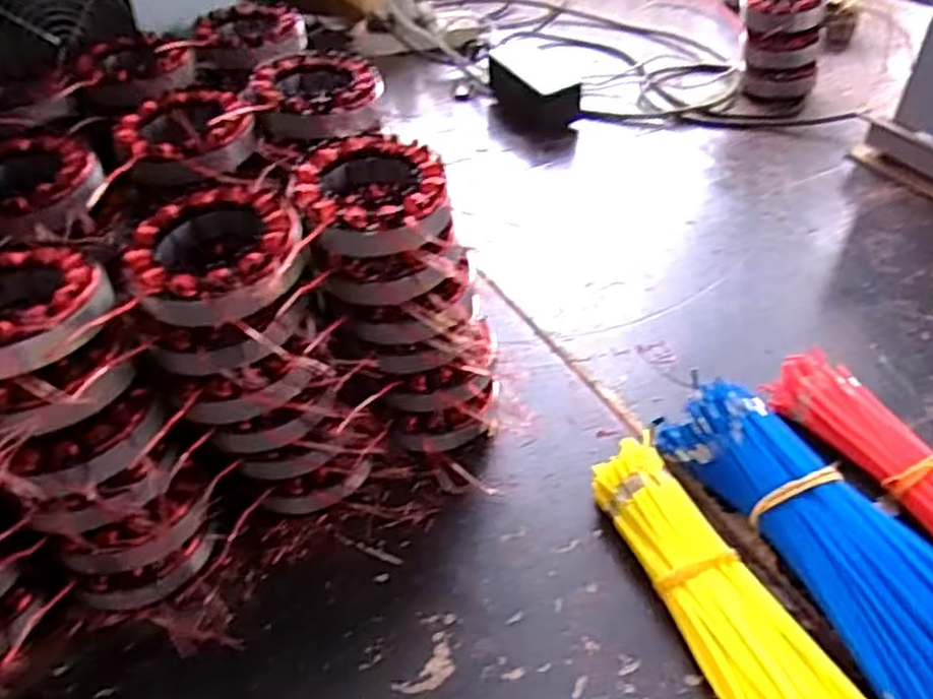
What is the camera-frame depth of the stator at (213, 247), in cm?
38.7
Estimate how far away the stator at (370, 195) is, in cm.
42.0
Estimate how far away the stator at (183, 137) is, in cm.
49.5
